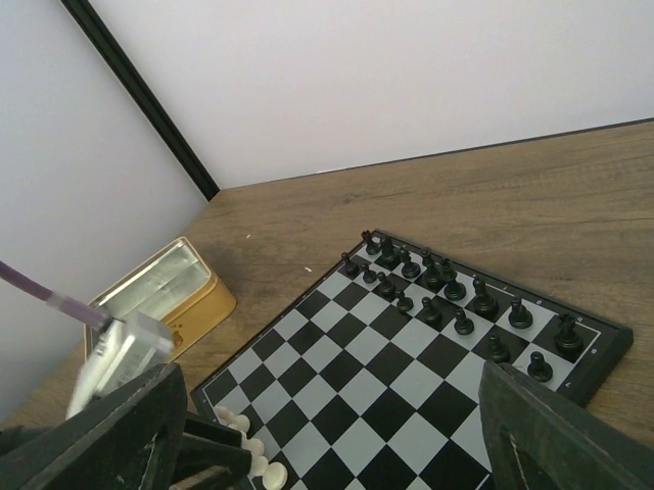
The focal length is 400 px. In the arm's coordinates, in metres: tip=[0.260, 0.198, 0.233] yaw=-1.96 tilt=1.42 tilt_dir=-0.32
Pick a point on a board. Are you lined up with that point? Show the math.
Board: pixel (355, 392)
Where the gripper would land if lowered straight down: below the image
Offset right in the image ~ -0.069 m
Offset up in the image ~ 0.145 m
Image right, in the arm's axes = (cos(yaw), sin(yaw)) = (cos(-1.96), sin(-1.96)) = (-0.379, -0.925)
Image up, in the arm's axes = (-sin(yaw), cos(yaw)) = (0.925, -0.379)
Move = offset right * image right + offset up * image up = -0.069 * (-0.379, -0.925) + 0.145 * (0.925, -0.379) = (0.160, 0.009) m
Target = tip + move = (0.260, 0.198) + (0.160, 0.009) = (0.420, 0.207) m
Length of the move = sqrt(0.160**2 + 0.009**2) = 0.160 m
Lined up (within 0.02 m)? 0.160 >= 0.02, so no
